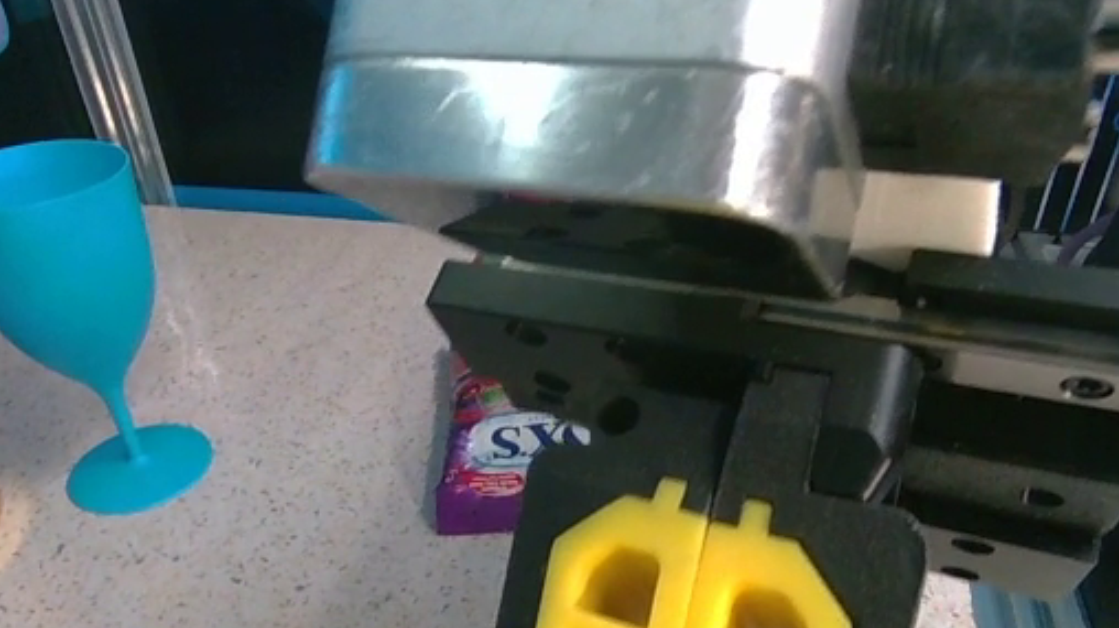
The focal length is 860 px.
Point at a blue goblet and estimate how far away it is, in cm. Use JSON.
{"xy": [40, 223], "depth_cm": 33.8}
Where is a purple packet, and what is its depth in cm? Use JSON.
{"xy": [496, 437], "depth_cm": 43.1}
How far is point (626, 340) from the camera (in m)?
0.118
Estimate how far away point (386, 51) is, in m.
0.067
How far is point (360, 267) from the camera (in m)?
0.650
